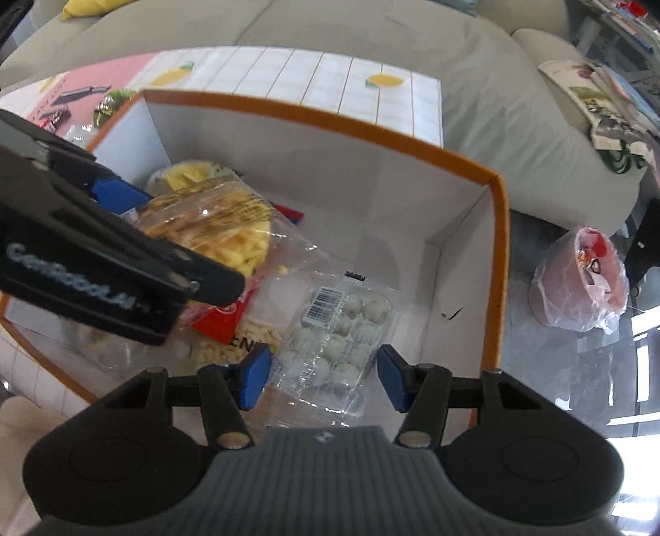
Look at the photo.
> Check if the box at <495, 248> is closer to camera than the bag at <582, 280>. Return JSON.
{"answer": true}
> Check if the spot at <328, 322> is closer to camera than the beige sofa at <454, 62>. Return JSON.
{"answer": true}
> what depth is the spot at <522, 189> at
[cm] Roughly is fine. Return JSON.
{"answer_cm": 58}
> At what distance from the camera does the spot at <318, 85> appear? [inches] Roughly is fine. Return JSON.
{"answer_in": 15}
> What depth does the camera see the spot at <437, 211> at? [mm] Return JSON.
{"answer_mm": 238}
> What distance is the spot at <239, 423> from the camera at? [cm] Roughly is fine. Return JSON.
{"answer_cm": 6}
